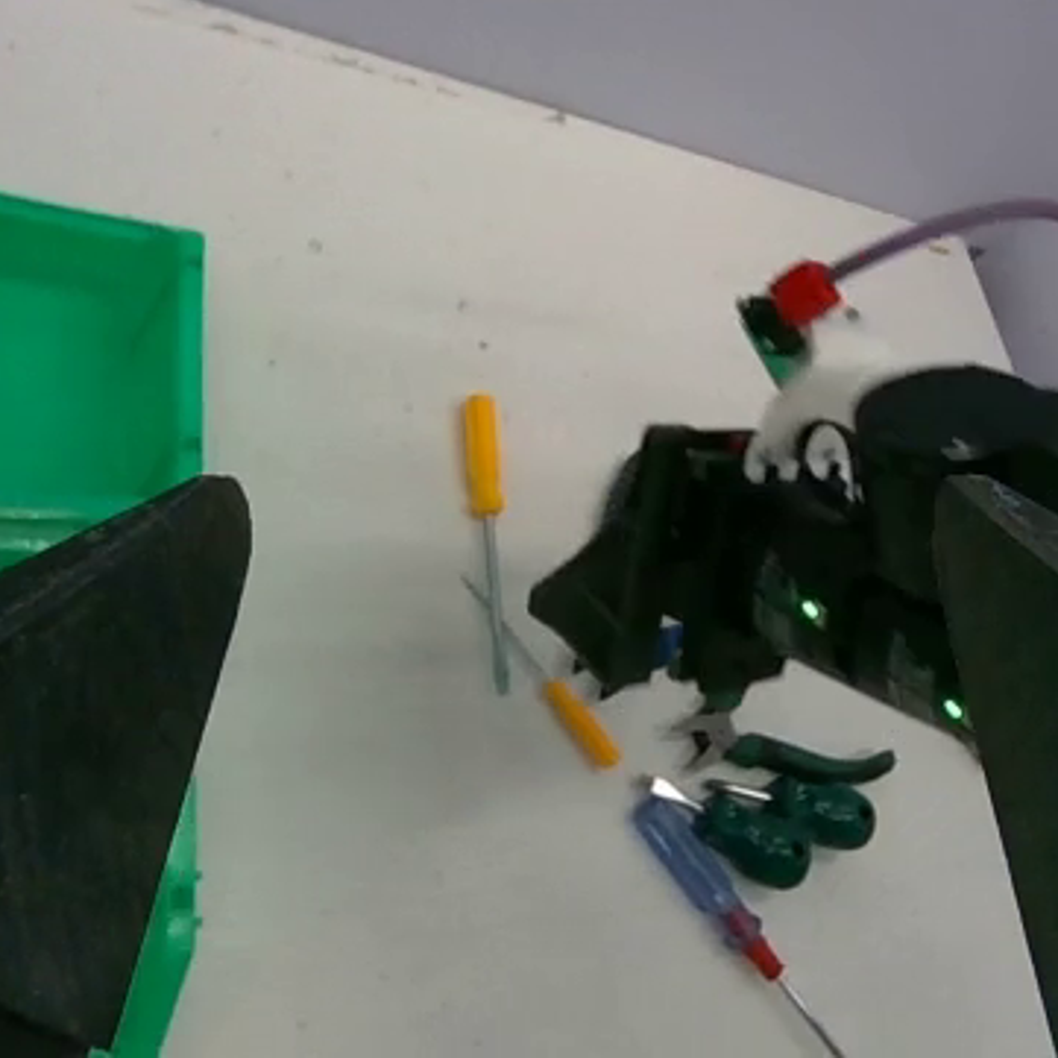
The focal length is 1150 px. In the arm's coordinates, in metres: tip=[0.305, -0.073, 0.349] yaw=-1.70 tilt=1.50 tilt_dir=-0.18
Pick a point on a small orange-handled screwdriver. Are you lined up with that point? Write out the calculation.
Small orange-handled screwdriver: pixel (581, 722)
Spot straight below the gripper: (29, 895)
Gap right in the picture ≈ 0.224 m
Gap up in the picture ≈ 0.100 m
Picture right, in the arm's axes = (cos(yaw), sin(yaw)) = (cos(-1.70), sin(-1.70)) = (-0.129, -0.992)
Picture up, in the arm's axes = (-sin(yaw), cos(yaw)) = (0.992, -0.129)
Move = gap right * picture right + gap up * picture up = 0.224 * (-0.129, -0.992) + 0.100 * (0.992, -0.129) = (0.070, -0.235) m
Target = tip + move = (0.305, -0.073) + (0.070, -0.235) = (0.375, -0.308) m
Distance to move = sqrt(0.070^2 + (-0.235)^2) = 0.245 m
Lined up (within 0.02 m)? 0.245 >= 0.02, so no
